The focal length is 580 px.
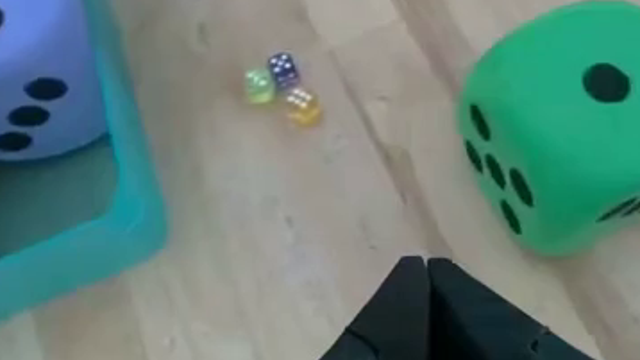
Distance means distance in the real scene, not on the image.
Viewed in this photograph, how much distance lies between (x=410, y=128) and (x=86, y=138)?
6.56 inches

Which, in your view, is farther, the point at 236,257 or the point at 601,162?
the point at 236,257

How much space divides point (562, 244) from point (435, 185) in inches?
2.85

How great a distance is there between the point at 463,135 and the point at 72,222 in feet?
0.66

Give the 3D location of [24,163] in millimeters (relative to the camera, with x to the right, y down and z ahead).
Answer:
(-158, -9, 324)

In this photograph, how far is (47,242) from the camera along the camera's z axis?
23.9cm

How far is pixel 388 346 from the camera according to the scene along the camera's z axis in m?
0.07

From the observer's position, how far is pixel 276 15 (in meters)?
0.34

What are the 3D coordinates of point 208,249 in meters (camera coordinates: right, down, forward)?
(-0.054, 0.034, 0.290)

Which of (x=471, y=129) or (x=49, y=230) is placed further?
(x=49, y=230)

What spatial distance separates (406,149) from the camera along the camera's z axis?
29.4cm

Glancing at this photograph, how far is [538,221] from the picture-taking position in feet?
0.72

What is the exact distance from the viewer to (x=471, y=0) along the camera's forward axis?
1.060 ft

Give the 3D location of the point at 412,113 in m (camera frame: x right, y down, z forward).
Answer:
(0.049, -0.035, 0.301)

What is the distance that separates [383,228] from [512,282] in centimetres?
6.5

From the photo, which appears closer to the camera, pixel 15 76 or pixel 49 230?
pixel 15 76

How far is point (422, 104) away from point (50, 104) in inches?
7.07

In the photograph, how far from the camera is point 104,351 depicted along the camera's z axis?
279 millimetres

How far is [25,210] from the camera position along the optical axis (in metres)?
0.31

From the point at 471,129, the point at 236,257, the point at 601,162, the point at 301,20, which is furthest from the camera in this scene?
the point at 301,20

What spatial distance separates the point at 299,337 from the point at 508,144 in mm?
129

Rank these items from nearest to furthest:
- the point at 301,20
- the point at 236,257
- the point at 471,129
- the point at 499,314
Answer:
the point at 499,314 < the point at 471,129 < the point at 236,257 < the point at 301,20

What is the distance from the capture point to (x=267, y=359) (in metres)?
0.27
